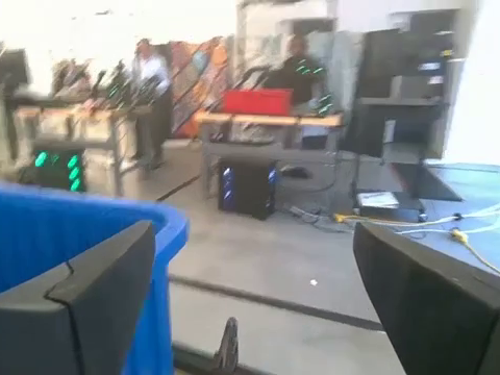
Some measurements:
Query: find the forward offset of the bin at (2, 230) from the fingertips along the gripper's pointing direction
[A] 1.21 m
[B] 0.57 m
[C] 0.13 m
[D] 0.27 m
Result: [D]
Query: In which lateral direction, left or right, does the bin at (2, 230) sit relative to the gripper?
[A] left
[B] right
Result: [A]
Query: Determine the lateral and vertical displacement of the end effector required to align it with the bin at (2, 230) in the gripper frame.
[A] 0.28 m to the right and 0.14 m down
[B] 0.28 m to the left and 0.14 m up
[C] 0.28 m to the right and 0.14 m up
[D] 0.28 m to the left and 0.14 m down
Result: [D]
